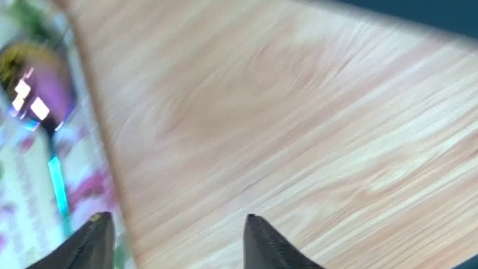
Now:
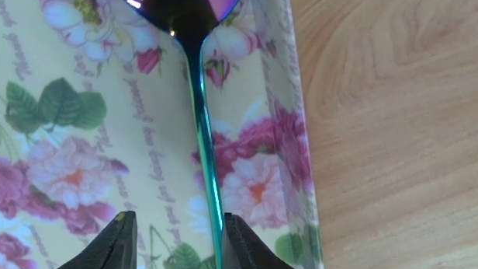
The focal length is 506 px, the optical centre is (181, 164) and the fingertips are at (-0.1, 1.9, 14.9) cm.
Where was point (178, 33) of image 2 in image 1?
[40, 128]
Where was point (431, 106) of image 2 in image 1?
[176, 166]
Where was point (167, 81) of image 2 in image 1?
[36, 156]
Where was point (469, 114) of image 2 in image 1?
[196, 169]
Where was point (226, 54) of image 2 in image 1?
[67, 141]
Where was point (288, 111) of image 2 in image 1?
[103, 171]
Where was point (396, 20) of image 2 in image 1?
[149, 122]
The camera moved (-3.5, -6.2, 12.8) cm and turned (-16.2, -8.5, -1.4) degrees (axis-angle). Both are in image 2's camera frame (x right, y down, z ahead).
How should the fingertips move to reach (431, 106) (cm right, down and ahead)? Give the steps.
Match in image 1: (176, 166)
Lens distortion: small
With the camera's turn undone = (176, 166) rotated by (16.2, 8.5, 1.4) degrees = (255, 19)
Parallax in x = 255 − 431 = -176 px
Pixels from centre = 255 − 181 = 74 px
Depth = (focal length × move right − pixels from centre × move ahead) / parallax = (506 × (-3.5) − 74 × 12.8) / (-176) = (-1771 − 947.2) / (-176) = -2718.2 / (-176) = 15.4 cm
Right of the camera = (x − centre x) × depth / focal length = (431 − 181) × 15.4 / 506 = 7.6 cm
Down from the camera = (y − centre y) × depth / focal length = (106 − 164) × 15.4 / 506 = -1.8 cm
From the fingertips = (right, down, depth) − fingertips = (7.6, -1.8, 15.4) − (-0.1, 1.9, 14.9) = (7.7, -3.7, 0.5) cm
Would closing now pinch that exact spot? no
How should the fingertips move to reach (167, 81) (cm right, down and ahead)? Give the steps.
Match in image 1: (36, 156)
Lens distortion: small
With the camera's turn undone = (36, 156) rotated by (16.2, 8.5, 1.4) degrees = (112, 8)
Parallax in y = 8 − 81 = -73 px
Pixels from centre = 8 − 164 = -156 px
Depth = (focal length × move down − pixels from centre × move ahead) / parallax = (506 × (-6.2) − (-156) × 12.8) / (-73) = (-3137.2 − (-1996.8)) / (-73) = -1140.4 / (-73) = 15.6 cm
Right of the camera = (x − centre x) × depth / focal length = (167 − 181) × 15.6 / 506 = -0.4 cm
Down from the camera = (y − centre y) × depth / focal length = (81 − 164) × 15.6 / 506 = -2.6 cm
From the fingertips = (right, down, depth) − fingertips = (-0.4, -2.6, 15.6) − (-0.1, 1.9, 14.9) = (-0.3, -4.5, 0.7) cm
Would closing now pinch that exact spot? no
